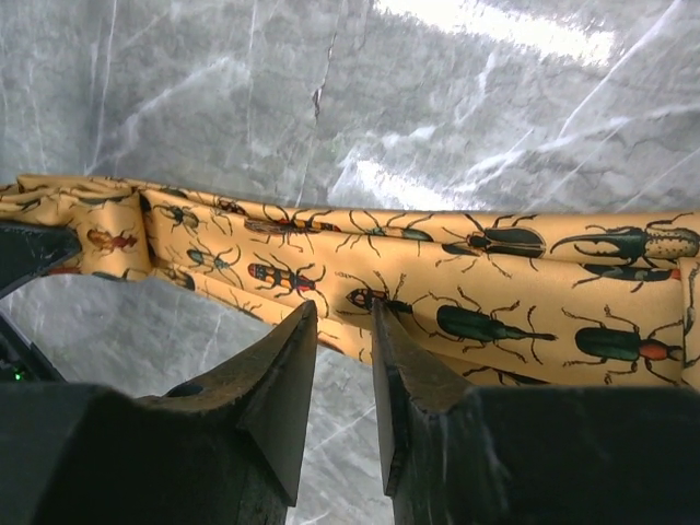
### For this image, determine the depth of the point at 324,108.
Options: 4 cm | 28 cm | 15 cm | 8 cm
15 cm

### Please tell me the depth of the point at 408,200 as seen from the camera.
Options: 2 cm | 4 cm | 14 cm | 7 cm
14 cm

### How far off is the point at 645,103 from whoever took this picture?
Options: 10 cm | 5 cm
10 cm

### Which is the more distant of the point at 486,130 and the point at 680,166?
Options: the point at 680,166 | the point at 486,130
the point at 486,130

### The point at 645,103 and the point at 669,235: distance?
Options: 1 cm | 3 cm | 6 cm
3 cm

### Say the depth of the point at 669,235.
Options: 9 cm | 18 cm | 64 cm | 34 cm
9 cm

